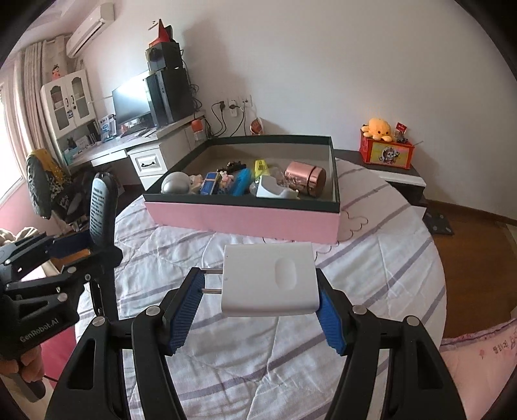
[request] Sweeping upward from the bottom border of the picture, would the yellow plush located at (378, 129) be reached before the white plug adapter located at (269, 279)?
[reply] no
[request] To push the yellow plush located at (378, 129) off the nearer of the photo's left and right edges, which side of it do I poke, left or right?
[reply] left
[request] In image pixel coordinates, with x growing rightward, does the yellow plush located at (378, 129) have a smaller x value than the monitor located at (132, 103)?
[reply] no
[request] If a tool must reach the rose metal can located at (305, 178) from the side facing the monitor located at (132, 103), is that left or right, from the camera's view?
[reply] left
